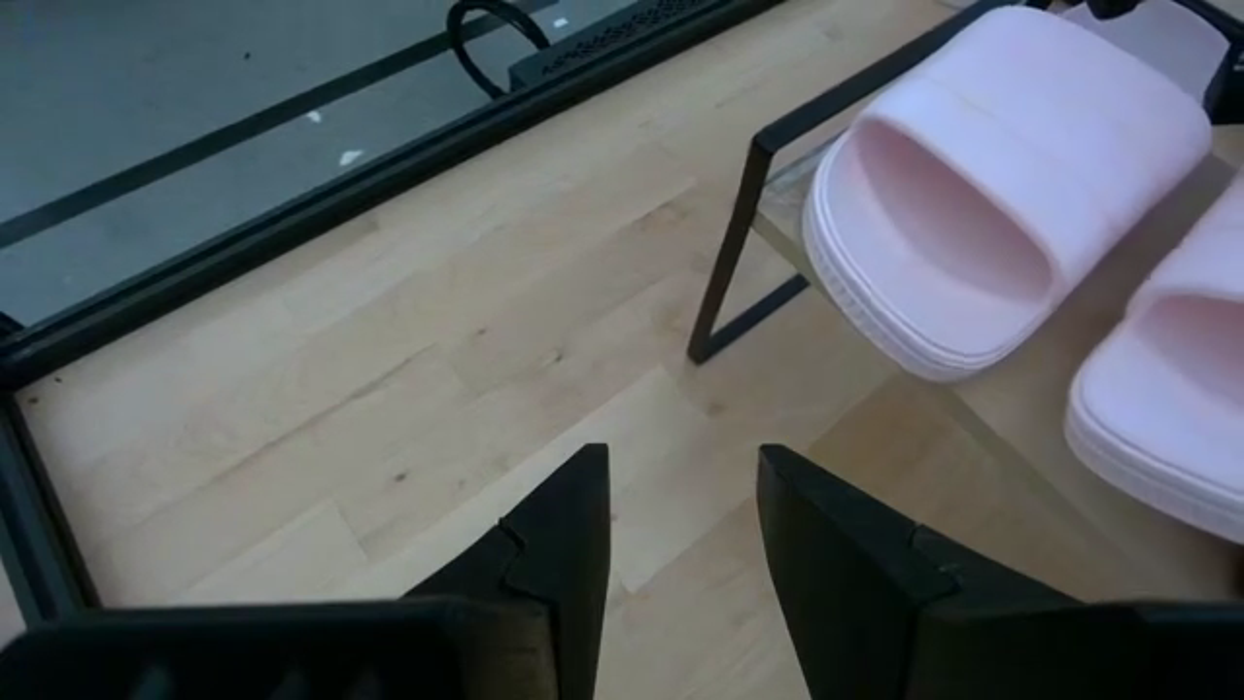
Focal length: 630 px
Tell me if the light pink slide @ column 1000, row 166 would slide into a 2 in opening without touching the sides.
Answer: No.
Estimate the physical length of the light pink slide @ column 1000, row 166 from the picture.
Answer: 5.3 in.
